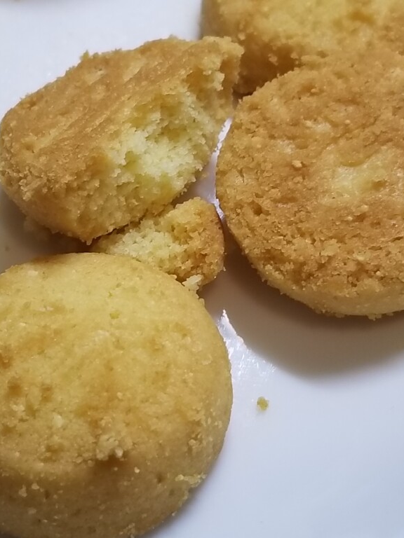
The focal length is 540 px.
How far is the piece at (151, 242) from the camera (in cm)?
9.8
